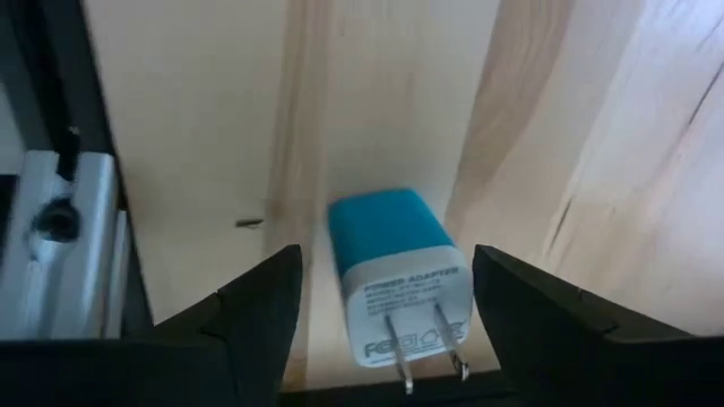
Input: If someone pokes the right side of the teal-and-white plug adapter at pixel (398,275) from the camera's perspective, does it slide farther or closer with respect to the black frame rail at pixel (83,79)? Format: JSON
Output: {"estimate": "closer"}
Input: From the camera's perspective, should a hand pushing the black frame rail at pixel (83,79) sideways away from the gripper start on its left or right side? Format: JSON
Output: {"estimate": "right"}
